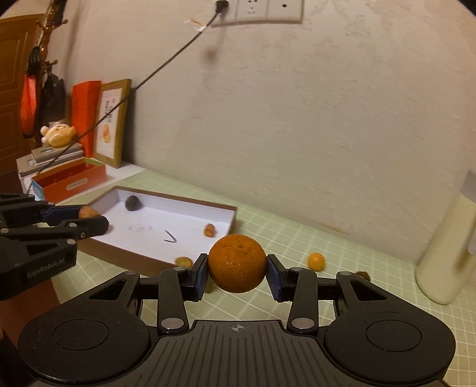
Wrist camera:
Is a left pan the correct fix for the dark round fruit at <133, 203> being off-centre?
yes
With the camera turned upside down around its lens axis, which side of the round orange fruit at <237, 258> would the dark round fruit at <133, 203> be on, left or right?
right
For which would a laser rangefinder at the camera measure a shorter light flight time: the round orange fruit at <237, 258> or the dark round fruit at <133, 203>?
the round orange fruit
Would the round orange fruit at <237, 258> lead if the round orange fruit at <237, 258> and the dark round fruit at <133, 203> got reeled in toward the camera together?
yes
